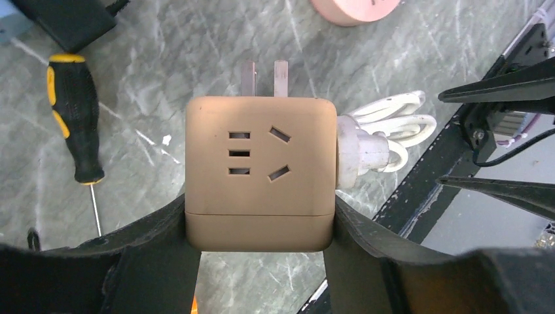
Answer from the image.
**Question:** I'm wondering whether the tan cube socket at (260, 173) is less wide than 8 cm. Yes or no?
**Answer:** yes

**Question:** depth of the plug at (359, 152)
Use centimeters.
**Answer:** 11.2 cm

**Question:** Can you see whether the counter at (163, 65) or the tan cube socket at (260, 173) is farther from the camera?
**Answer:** the counter

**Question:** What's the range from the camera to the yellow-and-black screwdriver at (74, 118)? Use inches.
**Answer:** 6.8 in

